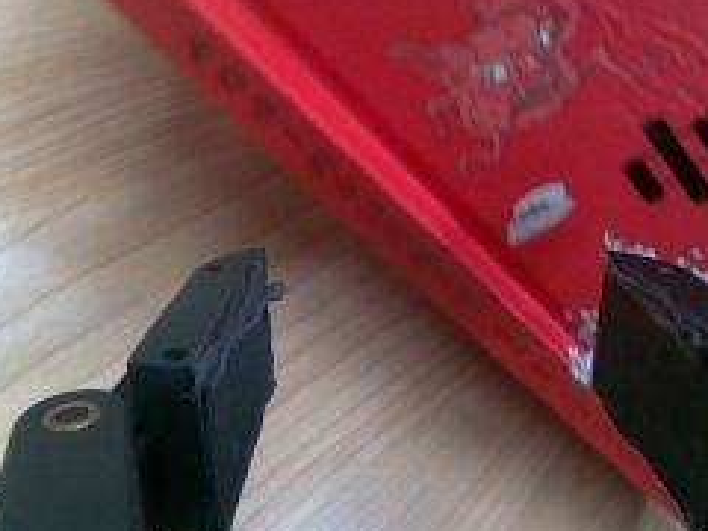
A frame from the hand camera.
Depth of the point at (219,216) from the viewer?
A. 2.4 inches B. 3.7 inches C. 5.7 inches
C.
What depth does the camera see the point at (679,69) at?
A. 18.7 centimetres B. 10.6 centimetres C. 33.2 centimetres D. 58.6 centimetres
B.
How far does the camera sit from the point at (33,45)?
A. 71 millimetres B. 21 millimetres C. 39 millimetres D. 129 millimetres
D.
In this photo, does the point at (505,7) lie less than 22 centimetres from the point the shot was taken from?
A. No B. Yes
B.
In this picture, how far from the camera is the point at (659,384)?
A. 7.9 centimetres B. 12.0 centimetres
A.
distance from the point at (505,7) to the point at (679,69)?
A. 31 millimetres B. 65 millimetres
A.
